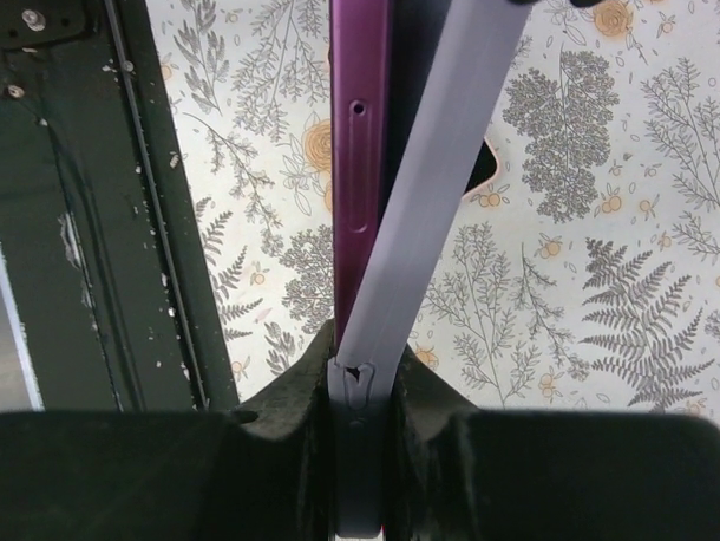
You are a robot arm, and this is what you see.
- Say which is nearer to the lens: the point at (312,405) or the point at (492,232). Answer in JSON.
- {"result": "point at (312,405)"}
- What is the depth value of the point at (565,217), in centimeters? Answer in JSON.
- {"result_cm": 36.1}
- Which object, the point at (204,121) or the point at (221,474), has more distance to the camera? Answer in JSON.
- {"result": "point at (204,121)"}
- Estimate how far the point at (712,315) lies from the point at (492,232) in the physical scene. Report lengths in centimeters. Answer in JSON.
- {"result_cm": 19.2}
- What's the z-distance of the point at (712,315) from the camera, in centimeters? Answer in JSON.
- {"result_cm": 36.6}
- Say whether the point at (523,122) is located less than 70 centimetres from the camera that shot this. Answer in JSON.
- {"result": true}
